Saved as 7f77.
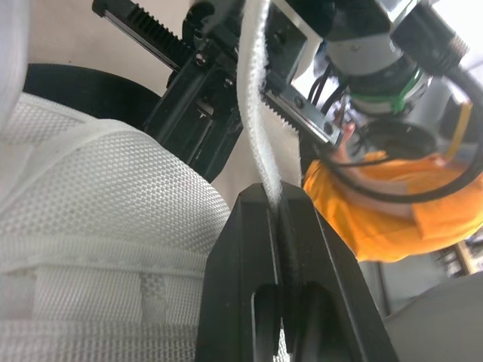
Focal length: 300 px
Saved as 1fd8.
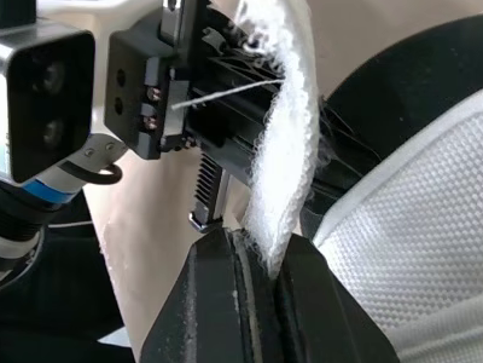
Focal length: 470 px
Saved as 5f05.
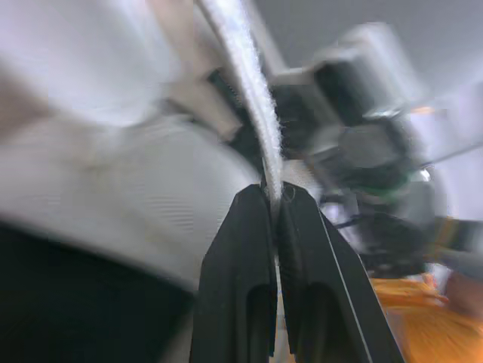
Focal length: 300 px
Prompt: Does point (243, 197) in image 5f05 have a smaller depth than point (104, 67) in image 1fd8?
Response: yes

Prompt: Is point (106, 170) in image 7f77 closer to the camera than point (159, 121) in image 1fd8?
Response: yes

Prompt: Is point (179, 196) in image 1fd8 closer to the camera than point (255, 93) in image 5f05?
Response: no

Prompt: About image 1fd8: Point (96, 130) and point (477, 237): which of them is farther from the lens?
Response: point (96, 130)

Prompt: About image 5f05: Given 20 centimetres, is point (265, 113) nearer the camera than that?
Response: yes

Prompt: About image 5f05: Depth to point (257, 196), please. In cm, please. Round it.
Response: 8

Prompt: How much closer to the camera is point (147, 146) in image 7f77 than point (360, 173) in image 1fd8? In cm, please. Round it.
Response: 5

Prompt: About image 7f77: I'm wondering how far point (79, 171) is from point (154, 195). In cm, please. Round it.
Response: 2

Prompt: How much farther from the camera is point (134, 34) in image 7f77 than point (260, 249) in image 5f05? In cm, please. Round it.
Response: 6

